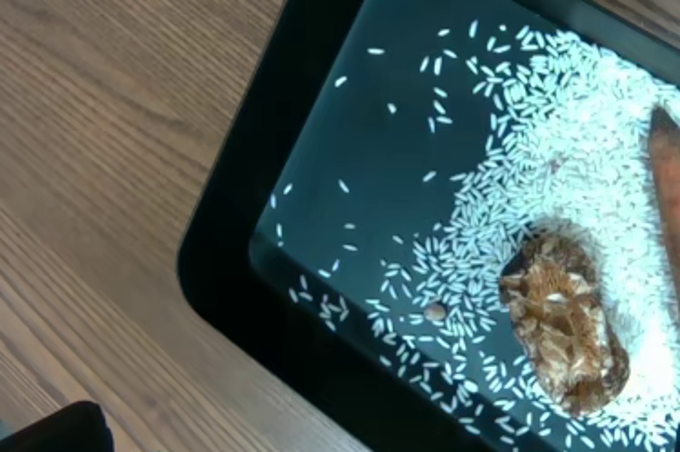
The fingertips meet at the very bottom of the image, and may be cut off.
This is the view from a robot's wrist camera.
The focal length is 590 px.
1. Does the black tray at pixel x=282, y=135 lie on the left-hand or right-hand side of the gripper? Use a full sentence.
To line up with the black tray at pixel x=282, y=135, the gripper must shift left.
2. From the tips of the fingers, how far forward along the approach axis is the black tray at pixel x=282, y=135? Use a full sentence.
Measured along the approach axis, the fingertips are short of the black tray at pixel x=282, y=135 by 7.1 inches.
